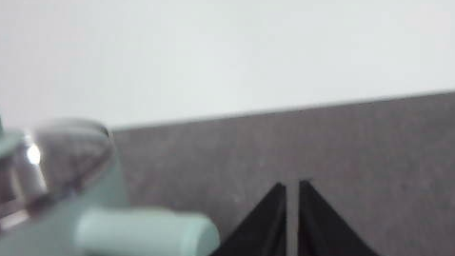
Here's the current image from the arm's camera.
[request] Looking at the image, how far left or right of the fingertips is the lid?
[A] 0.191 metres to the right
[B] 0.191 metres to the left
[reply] B
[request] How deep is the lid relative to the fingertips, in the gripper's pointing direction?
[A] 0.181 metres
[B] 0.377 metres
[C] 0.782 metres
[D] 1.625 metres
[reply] A
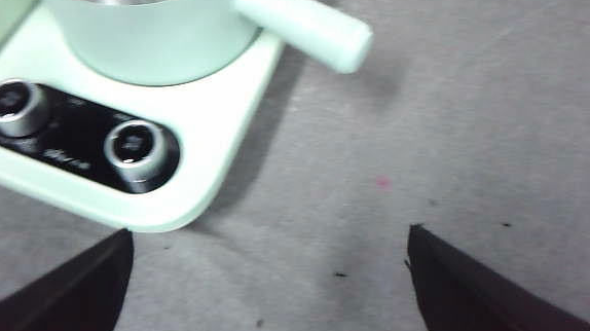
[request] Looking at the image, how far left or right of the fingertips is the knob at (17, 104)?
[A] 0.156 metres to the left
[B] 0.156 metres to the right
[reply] A
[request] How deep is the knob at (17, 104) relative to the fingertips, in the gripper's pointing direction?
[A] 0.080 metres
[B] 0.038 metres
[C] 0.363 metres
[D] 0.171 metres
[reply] D
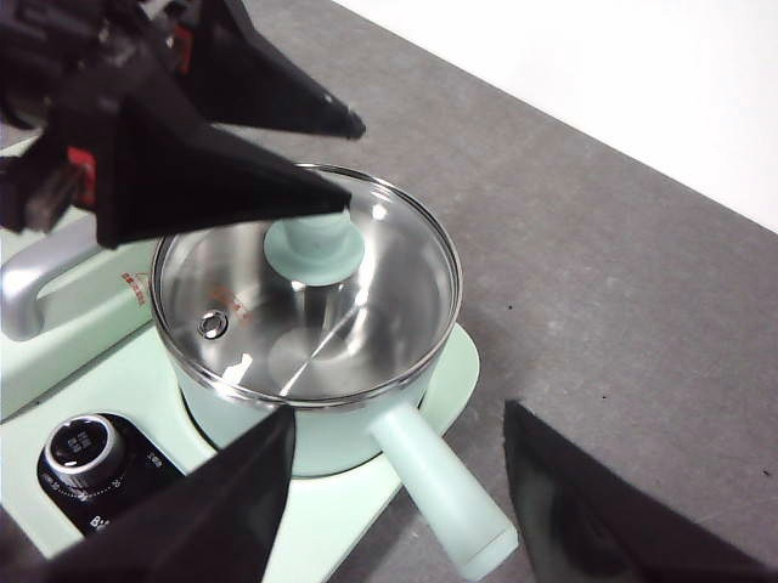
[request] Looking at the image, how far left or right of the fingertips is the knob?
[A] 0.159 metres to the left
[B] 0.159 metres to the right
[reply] A
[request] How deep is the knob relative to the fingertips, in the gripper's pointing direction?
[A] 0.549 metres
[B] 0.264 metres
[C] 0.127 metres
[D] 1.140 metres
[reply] C
